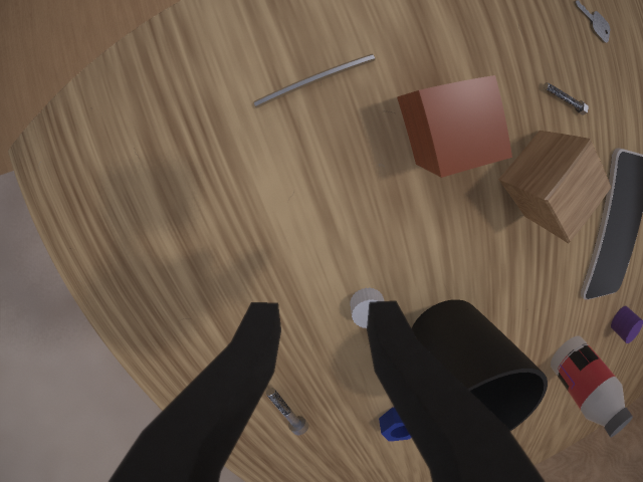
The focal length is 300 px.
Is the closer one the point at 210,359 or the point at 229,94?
the point at 229,94

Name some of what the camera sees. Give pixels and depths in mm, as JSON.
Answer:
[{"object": "cup", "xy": [482, 359], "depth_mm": 139}, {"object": "bolt", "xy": [295, 423], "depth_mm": 253}, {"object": "cap", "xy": [362, 304], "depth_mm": 194}, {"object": "block", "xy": [557, 182], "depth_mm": 124}, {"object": "nut", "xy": [391, 423], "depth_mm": 248}]

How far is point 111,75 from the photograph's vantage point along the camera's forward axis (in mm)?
147

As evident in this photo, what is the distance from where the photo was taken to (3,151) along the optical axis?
30.82 inches

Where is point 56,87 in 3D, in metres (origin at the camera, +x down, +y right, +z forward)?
(-0.589, -1.017, 0.712)

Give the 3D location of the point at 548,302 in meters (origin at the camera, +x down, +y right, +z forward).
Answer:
(0.057, 0.209, 0.215)

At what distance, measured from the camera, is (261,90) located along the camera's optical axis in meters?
0.157

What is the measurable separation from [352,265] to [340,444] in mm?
241

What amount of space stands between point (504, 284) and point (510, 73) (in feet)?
0.521

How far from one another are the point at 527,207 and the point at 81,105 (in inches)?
12.61

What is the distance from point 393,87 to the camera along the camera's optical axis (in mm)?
155

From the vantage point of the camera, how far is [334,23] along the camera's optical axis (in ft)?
0.461

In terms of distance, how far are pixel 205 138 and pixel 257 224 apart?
0.213 ft

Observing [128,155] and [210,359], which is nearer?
[128,155]

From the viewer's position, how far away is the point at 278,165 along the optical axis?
17.4 cm

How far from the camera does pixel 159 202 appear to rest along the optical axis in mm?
183

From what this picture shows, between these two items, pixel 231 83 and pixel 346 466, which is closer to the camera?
pixel 231 83

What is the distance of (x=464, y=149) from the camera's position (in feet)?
0.418
